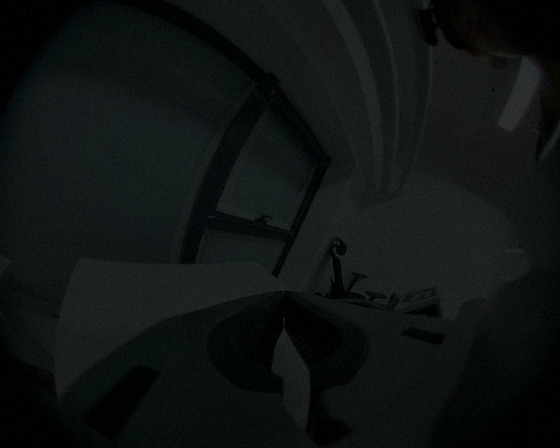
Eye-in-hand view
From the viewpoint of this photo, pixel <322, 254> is 1.33 m away.
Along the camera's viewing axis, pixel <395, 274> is 1.27 m out.
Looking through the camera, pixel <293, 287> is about 1.16 m away.
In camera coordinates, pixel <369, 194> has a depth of 1.68 m.
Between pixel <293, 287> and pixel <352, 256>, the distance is 1.01 m.
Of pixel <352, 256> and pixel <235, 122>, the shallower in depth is pixel <235, 122>.
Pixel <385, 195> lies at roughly 1.54 m from the camera.
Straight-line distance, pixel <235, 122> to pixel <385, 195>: 1.97 m.
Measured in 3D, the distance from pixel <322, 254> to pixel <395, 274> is 1.04 m.
